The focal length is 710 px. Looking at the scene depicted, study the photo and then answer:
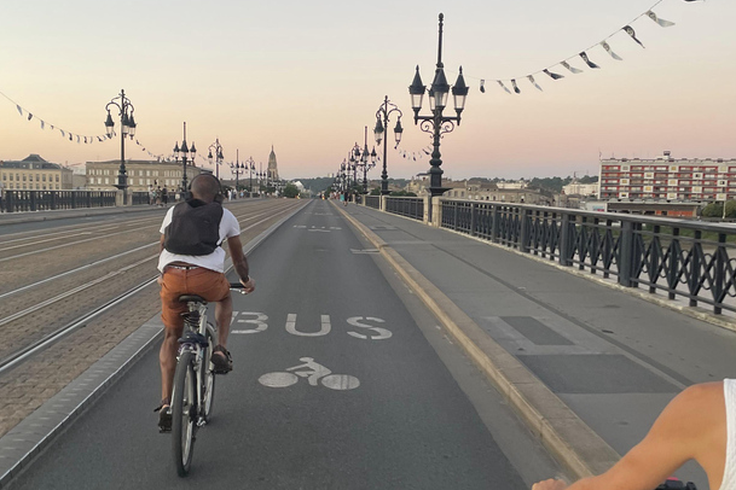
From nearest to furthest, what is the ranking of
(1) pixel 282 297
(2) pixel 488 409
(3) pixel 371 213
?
(2) pixel 488 409 → (1) pixel 282 297 → (3) pixel 371 213

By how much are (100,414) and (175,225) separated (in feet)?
5.29

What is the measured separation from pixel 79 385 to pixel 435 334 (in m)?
4.01

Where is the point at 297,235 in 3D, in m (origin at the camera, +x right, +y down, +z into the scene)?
(-2.48, -0.32, 24.94)

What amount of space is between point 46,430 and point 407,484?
7.62 feet

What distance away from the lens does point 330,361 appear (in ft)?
21.8

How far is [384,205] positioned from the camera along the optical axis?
176 ft

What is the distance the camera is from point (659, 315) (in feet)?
28.6

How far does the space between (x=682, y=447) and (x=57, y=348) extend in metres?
6.57

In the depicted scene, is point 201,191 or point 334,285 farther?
point 334,285

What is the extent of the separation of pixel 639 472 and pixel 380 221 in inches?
1308

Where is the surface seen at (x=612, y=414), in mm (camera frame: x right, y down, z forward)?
(1681, 1170, 4849)

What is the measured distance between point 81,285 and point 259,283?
2885 millimetres

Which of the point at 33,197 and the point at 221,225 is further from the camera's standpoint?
the point at 33,197

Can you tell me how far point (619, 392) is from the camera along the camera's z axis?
17.7 ft

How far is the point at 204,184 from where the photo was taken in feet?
14.7

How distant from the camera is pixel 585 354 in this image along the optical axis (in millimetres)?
6682

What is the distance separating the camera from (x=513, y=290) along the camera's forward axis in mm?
10868

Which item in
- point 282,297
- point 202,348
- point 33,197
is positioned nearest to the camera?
point 202,348

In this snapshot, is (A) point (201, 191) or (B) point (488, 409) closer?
(A) point (201, 191)

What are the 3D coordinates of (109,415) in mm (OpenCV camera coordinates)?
(-1814, 1199, 4875)

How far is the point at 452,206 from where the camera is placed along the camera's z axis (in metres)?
26.5

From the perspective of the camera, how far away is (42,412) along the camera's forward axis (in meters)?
4.74
